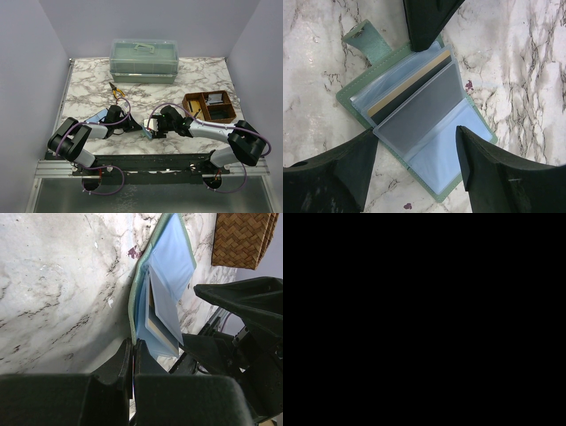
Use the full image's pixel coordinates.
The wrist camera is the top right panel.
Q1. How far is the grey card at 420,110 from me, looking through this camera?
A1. 16.2 centimetres.

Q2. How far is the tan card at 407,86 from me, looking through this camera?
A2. 14.2 centimetres.

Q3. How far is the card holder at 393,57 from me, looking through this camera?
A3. 14.5 centimetres.

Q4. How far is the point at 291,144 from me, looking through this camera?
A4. 15.0 centimetres.

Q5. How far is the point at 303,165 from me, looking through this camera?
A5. 7.2 centimetres.

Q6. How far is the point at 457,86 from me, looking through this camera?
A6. 17.7 centimetres.

